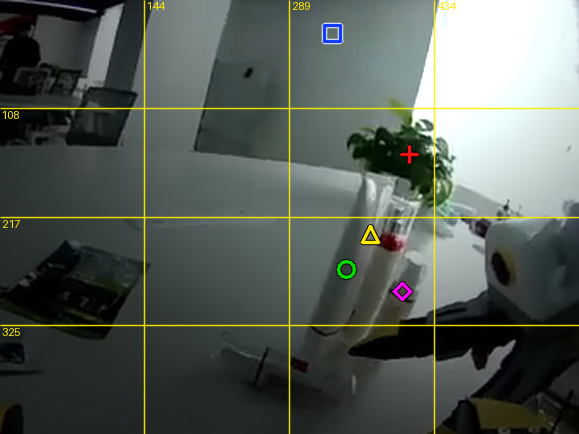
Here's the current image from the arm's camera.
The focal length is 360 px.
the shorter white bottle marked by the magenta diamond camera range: 33.5 cm
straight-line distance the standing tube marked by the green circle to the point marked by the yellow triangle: 3.7 cm
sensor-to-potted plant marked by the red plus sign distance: 109.1 cm
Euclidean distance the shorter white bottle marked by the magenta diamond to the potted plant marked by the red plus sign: 84.8 cm
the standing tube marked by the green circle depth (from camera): 30.8 cm
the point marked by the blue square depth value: 290.3 cm
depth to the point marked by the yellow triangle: 30.5 cm
